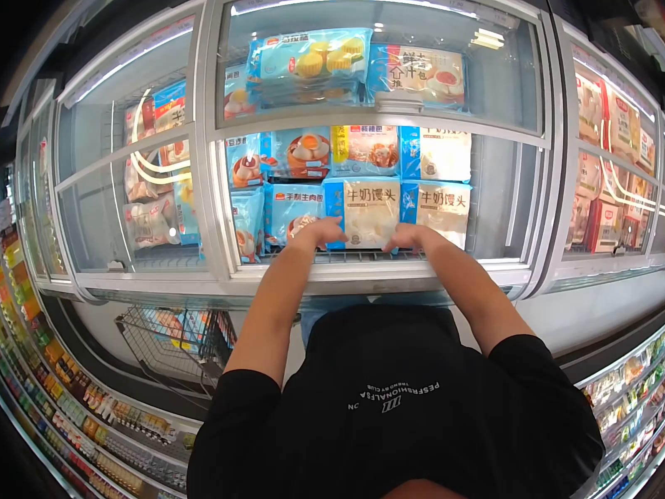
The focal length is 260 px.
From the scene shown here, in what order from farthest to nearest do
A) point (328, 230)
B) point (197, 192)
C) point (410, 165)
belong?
point (410, 165) → point (328, 230) → point (197, 192)

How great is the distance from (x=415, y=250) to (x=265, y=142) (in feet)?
1.776

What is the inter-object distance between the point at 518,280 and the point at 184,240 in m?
1.089

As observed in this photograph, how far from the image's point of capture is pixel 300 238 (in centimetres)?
50.4

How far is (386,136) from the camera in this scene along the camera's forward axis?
2.253ft

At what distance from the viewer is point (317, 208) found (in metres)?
0.769

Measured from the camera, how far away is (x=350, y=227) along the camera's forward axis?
738 millimetres

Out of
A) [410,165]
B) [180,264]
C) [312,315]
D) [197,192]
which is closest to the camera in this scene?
[197,192]

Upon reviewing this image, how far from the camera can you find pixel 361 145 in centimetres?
70.5

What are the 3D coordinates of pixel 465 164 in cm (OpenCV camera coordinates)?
(38.3, -25.5, 64.8)

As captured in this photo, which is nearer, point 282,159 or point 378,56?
point 378,56

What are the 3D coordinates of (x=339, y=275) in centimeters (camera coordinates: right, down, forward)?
(1.3, 5.2, 52.4)

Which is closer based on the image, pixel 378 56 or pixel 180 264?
pixel 378 56

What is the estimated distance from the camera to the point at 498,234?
56.6cm

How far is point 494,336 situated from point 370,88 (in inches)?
25.67

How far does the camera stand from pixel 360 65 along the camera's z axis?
18.36 inches

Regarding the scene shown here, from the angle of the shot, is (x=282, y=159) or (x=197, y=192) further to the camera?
(x=282, y=159)

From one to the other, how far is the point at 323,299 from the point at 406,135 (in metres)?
0.503

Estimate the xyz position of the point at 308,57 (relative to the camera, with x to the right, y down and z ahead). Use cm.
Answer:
(-7.1, -44.7, 47.2)

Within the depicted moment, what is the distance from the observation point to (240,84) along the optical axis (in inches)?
25.21

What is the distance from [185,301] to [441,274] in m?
0.838

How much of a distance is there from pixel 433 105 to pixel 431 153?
0.466ft

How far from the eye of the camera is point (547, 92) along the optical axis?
31.0 centimetres
